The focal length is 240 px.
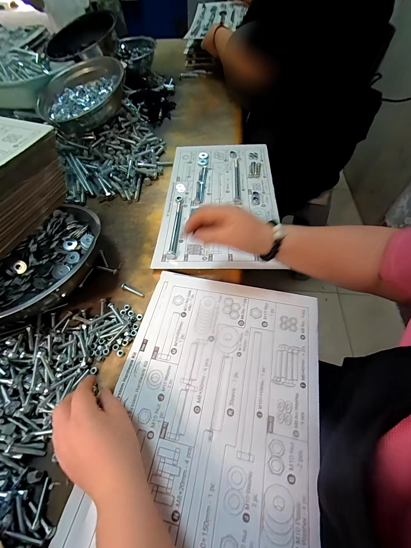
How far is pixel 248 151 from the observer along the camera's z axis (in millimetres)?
605

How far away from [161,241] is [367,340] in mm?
1087

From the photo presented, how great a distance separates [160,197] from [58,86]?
379 millimetres

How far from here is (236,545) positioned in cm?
23.4

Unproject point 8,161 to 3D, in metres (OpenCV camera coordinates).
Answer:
(-0.271, -0.155, 0.326)

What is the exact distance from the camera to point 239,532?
23.9 centimetres

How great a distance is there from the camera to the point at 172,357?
335mm

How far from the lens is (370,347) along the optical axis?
106.5 cm

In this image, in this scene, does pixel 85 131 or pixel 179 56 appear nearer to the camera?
pixel 85 131

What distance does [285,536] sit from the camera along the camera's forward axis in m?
0.235

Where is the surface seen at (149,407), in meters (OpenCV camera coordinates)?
(-0.072, 0.171, 0.304)

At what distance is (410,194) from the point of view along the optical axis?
43.62 inches

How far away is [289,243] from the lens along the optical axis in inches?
12.26

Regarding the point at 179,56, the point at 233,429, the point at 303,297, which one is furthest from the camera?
the point at 179,56

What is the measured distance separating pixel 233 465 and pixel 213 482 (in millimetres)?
26

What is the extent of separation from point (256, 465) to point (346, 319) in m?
1.024

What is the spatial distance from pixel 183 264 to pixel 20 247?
27.8 centimetres

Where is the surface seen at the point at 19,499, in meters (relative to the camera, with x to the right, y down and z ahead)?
(-0.205, 0.248, 0.261)

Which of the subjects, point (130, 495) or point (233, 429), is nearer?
point (130, 495)

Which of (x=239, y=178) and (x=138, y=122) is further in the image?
(x=138, y=122)

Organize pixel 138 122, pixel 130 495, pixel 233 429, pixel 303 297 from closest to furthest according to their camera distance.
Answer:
pixel 130 495 → pixel 233 429 → pixel 303 297 → pixel 138 122

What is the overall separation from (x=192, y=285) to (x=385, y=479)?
0.295 m

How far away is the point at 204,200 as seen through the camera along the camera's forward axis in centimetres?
52.1
